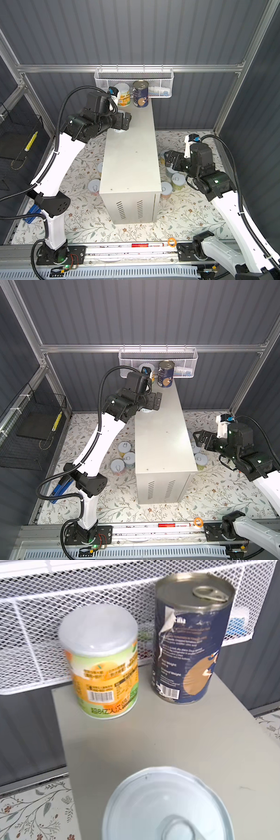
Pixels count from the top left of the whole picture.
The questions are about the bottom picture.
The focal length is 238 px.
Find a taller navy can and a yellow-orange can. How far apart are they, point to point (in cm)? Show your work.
Taller navy can: pixel (190, 637), depth ≈ 22.1 cm
Yellow-orange can: pixel (100, 660), depth ≈ 21.4 cm
Difference across the image ≈ 8.5 cm
Depth difference = 22.1 − 21.4 = 0.7 cm
Distance = √(difference across the image² + depth difference²) = √(8.5² + 0.7²) = 8.5 cm
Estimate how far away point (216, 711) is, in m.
0.28
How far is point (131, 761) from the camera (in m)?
0.24
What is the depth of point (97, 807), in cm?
20.9
